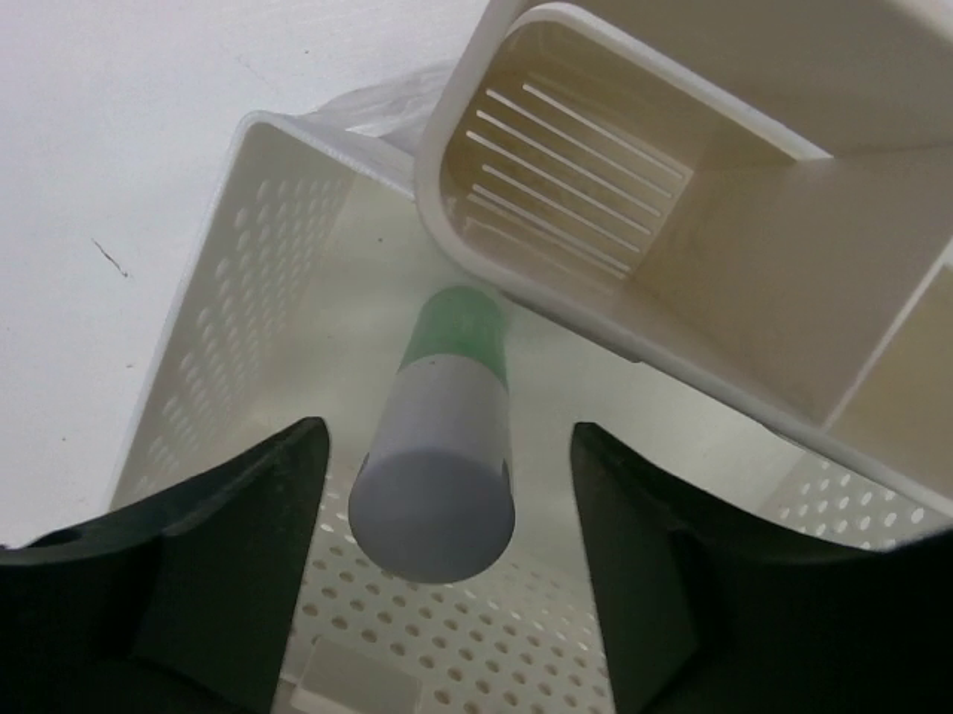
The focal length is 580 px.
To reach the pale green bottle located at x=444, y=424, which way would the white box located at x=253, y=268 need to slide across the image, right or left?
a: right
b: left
a

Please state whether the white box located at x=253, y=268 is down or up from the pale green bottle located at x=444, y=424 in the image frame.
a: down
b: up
b

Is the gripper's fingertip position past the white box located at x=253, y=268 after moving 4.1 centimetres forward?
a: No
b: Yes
b

